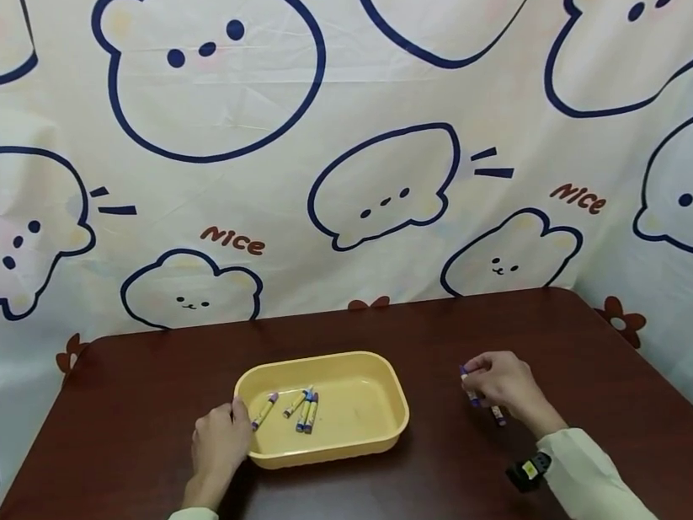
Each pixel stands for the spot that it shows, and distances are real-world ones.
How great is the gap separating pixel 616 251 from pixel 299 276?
60.2 centimetres

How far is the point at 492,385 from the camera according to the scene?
517 mm

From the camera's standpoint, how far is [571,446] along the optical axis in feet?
1.409

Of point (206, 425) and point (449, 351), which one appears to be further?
point (449, 351)

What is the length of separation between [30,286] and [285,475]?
19.01 inches

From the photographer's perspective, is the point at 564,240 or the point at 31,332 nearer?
the point at 31,332

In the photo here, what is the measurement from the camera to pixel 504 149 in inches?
26.88

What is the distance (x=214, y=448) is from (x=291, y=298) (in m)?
0.358

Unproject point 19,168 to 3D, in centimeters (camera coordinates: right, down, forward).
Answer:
(-46.0, -14.3, 52.6)

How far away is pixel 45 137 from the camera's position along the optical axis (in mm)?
523

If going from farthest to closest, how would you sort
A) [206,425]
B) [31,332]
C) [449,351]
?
[449,351], [31,332], [206,425]

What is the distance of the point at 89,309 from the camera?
696 millimetres

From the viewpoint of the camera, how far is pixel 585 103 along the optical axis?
24.96 inches

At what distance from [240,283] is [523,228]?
0.529m

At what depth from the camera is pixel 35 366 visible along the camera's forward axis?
1.892 ft

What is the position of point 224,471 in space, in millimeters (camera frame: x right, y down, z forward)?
(-143, 274, 457)

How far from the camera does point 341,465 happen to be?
1.801 feet

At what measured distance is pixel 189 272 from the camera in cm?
67.7

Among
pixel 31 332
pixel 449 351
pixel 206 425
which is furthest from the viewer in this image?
pixel 449 351

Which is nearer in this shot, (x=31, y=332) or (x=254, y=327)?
(x=31, y=332)

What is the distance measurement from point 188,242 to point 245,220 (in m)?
0.106

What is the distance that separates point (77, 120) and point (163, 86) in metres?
0.137

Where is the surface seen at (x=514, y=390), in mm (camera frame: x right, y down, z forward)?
(197, 171, 496)
